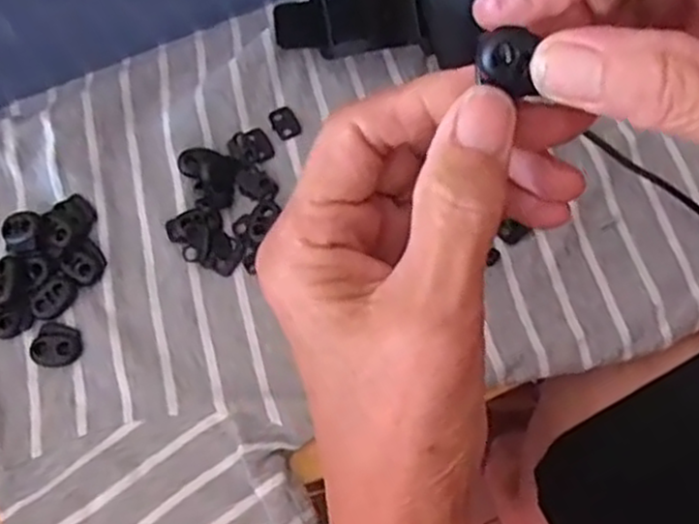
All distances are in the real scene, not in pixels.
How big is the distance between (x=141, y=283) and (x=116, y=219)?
0.036 metres

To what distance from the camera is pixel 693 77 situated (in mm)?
167

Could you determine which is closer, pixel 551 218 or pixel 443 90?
pixel 443 90

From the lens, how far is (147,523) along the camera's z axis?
1.002 feet

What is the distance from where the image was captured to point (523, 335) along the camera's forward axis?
0.333 m

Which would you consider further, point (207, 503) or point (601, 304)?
point (601, 304)

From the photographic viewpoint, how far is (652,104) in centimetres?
17.3

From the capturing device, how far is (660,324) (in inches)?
13.17

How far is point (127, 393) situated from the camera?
0.325 meters

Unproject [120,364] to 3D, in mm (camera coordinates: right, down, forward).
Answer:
(-102, 46, 330)

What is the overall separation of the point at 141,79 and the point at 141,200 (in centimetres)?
6.3

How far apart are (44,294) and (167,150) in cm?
9.0

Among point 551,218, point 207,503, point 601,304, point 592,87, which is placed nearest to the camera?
point 592,87

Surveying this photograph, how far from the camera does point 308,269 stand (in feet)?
0.641

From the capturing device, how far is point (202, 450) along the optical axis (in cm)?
31.5

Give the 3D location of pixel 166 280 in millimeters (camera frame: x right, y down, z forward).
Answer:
(-85, 9, 343)

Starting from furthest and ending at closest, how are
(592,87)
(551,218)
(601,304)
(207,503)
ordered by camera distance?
(601,304)
(207,503)
(551,218)
(592,87)

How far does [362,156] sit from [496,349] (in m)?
0.159

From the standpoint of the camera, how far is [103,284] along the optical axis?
1.122ft

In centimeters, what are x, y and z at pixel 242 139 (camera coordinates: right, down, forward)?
(-5.3, -6.0, 36.4)

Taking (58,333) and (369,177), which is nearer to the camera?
(369,177)

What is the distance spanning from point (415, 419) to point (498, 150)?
72 mm

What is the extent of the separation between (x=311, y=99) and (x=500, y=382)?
0.552 feet
